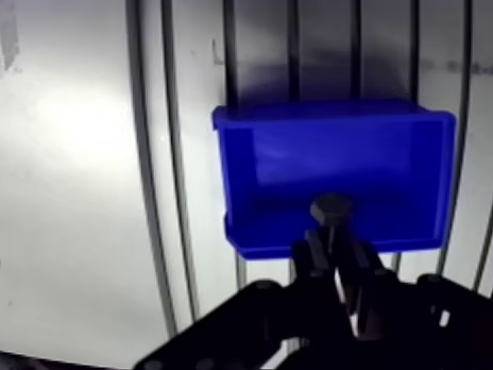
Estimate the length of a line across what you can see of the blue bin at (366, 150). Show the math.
Actual span ≈ 17.0 cm
Edge pixels: (224, 184), (452, 170)
Apparent span = √((452 - 224)² + (184 - 170)²) = 228 px
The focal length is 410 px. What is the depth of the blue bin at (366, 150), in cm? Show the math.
Distance = focal length × actual span / apparent span = 410 × 17.0 / 228 = 30.6 cm
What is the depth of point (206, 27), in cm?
29.8
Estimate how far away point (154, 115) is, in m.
0.329
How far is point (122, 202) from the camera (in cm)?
34.7
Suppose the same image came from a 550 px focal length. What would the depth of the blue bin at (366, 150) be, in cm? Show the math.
Distance = focal length × actual span / apparent span = 550 × 17.0 / 228 = 41.0 cm
